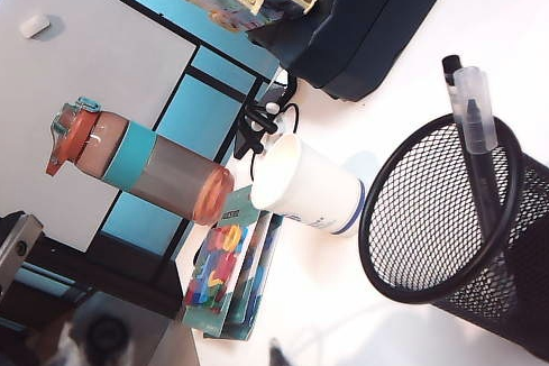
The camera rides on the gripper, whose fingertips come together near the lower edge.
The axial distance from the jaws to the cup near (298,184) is 27.3 centimetres.
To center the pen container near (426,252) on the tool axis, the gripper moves 11.0 centimetres right and 9.4 centimetres down.
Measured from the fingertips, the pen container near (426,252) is 19.8 centimetres away.
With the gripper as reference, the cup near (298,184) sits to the right.
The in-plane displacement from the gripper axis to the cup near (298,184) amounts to 6.6 centimetres right and 15.0 centimetres down.
